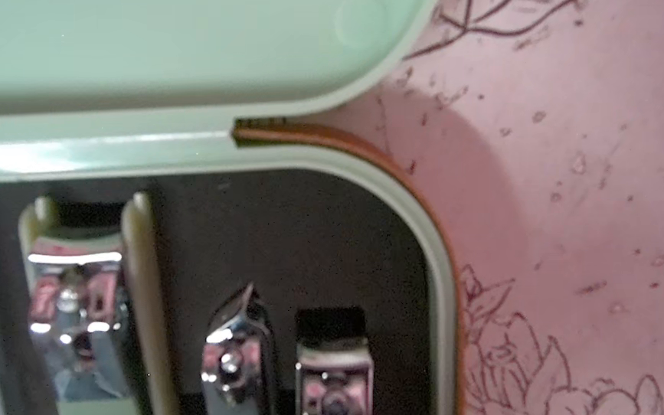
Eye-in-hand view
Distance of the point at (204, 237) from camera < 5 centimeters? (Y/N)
N.

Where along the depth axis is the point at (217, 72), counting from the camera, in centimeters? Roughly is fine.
8

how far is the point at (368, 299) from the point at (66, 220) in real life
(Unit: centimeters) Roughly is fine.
5

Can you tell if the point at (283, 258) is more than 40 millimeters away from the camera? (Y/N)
Y.

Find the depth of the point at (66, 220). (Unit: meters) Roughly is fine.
0.08

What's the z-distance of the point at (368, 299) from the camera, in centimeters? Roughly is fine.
9

